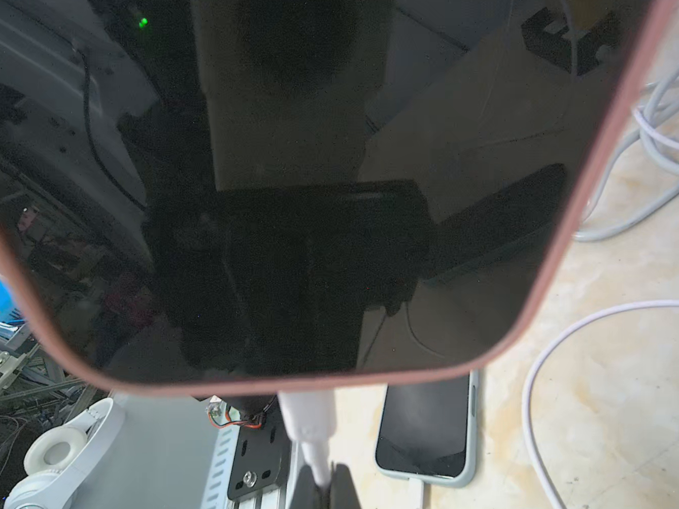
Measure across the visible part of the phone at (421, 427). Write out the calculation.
Actual size ≈ 7.1 cm
Edge pixels: (379, 426), (476, 429)
Size in pixels = √((476 - 379)² + (429 - 426)²) = 97 px
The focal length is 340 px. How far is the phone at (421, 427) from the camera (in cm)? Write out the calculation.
Depth = focal length · actual size / size in pixels = 340 · 7.1 / 97 = 24.9 cm
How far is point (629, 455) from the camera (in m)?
0.172
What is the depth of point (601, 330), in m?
0.214
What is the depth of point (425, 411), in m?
0.248
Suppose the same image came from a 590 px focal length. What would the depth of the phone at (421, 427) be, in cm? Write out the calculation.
Depth = focal length · actual size / size in pixels = 590 · 7.1 / 97 = 43.2 cm
